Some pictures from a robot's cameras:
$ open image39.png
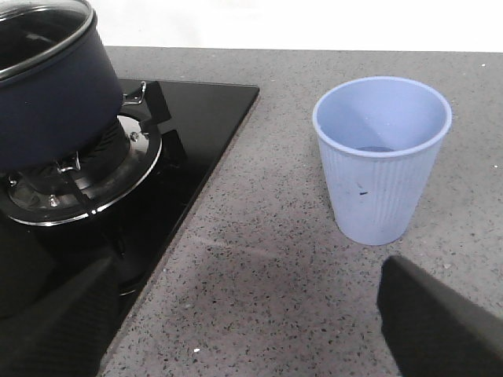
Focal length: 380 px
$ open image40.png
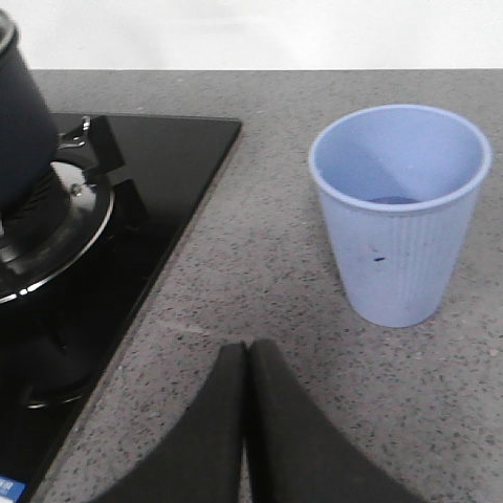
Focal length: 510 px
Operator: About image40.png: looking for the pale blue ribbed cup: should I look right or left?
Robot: right
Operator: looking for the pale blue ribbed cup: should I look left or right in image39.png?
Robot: right
